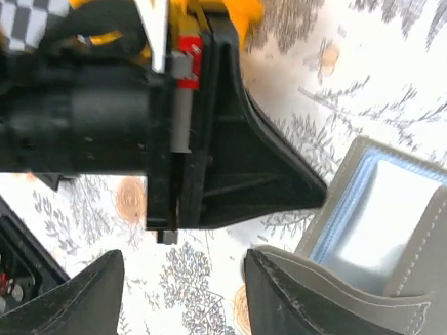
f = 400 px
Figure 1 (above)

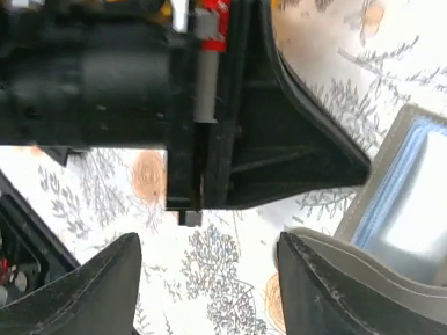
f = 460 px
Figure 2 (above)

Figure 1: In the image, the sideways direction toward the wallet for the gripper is right.
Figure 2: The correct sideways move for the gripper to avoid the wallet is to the left.
